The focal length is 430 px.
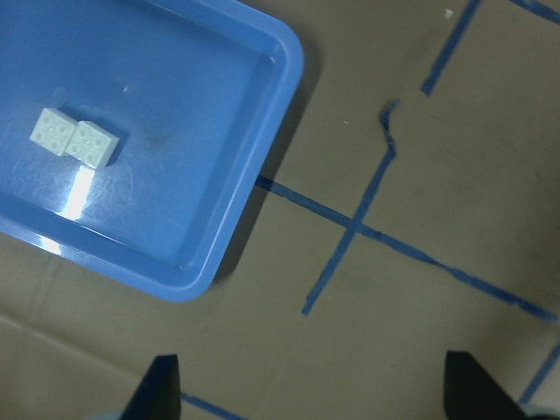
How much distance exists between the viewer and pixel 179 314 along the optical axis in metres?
0.436

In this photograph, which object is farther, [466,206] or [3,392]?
[3,392]

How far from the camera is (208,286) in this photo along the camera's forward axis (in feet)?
1.299

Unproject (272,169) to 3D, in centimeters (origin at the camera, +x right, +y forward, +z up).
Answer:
(-0.7, 40.4, 3.8)

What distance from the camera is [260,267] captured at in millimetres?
422

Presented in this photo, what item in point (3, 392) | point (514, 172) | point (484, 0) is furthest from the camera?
point (3, 392)

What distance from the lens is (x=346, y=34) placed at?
14.88 inches

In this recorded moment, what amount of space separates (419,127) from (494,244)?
0.132 meters

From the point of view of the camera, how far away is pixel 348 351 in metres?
0.435

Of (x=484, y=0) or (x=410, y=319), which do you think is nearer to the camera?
(x=484, y=0)

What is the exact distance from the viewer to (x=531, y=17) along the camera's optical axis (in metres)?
0.368

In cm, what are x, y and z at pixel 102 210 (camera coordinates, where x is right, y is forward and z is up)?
(-17.1, 41.9, -0.1)

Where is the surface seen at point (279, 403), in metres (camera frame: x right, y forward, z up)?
(-0.001, 0.450, -0.199)

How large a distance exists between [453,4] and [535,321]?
0.306 m

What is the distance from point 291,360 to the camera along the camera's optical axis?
44.0 cm

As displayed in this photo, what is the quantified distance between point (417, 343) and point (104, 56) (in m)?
0.402

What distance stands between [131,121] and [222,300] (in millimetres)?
192

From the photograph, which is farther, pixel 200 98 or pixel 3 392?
pixel 3 392

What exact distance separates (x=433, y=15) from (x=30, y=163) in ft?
1.292

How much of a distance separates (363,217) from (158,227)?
196 mm

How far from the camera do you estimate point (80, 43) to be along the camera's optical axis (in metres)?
0.391

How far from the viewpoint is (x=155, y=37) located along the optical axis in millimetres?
386

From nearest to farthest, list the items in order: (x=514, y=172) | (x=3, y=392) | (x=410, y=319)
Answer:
(x=514, y=172) < (x=410, y=319) < (x=3, y=392)
